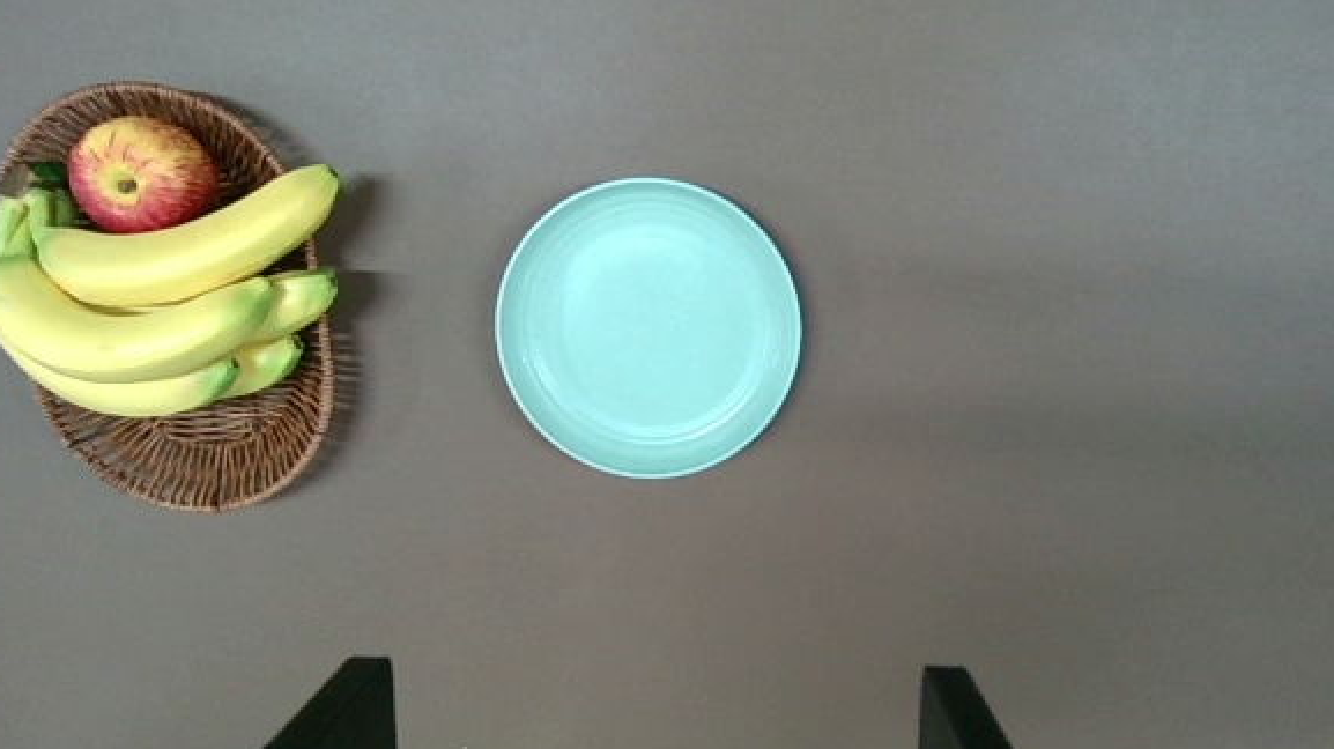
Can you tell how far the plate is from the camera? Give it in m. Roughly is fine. 0.60 m.
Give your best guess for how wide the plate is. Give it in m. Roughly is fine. 0.20 m.
